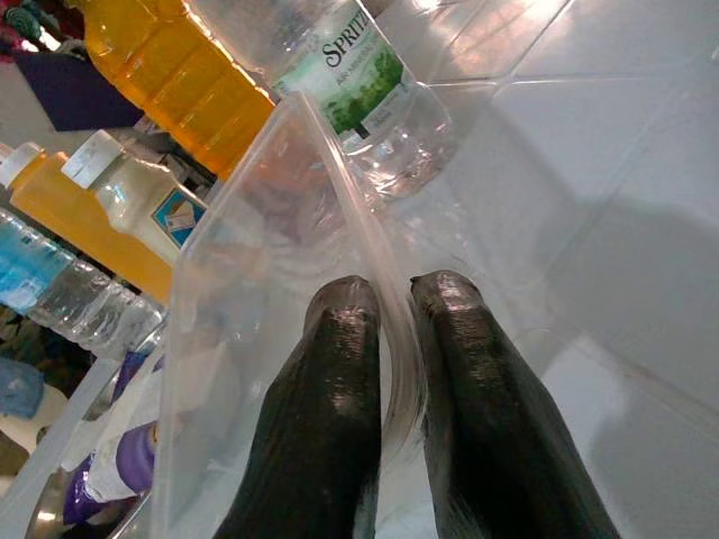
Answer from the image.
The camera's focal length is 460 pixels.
Query: If I'm looking through this camera, how far away is the spot at pixel 592,48?
[A] 91.5 cm
[B] 190.2 cm
[C] 21.2 cm
[D] 44.0 cm
Result: [C]
Query: Depth ordering question: the spot at pixel 37,183 in front of the spot at pixel 569,55 relative to the camera?
[A] Yes
[B] No
Result: [B]
Query: I'd like the distance from the camera to the spot at pixel 438,347.
[A] 7.3 cm
[B] 5.0 cm
[C] 10.6 cm
Result: [A]
Query: Estimate the distance between the camera and the spot at pixel 555,127.
[A] 8.9 cm
[B] 19.3 cm
Result: [B]
Query: How far off is the spot at pixel 23,303 from whoever took this picture?
[A] 18.9 cm
[B] 36.1 cm
[C] 9.9 cm
Result: [B]
Query: Give the depth of the spot at pixel 566,151 relative to the camera.
[A] 17.9 cm
[B] 8.7 cm
Result: [A]
Query: distance the spot at pixel 592,48 and the spot at pixel 555,127
[A] 5.3 cm
[B] 8.7 cm
Result: [A]
